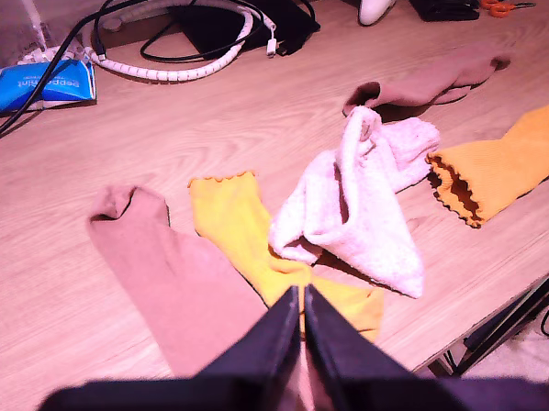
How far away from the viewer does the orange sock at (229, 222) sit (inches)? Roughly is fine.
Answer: It's roughly 14 inches from the lens.
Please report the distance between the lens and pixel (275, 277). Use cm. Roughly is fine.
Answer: It's roughly 32 centimetres from the lens.
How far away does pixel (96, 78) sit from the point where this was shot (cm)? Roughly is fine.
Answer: Looks like 55 centimetres.
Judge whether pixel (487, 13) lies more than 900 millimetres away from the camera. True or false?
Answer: False
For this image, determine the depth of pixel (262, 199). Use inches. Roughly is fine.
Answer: About 16 inches.
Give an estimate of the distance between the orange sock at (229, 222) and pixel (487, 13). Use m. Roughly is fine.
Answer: They're about 0.54 metres apart.
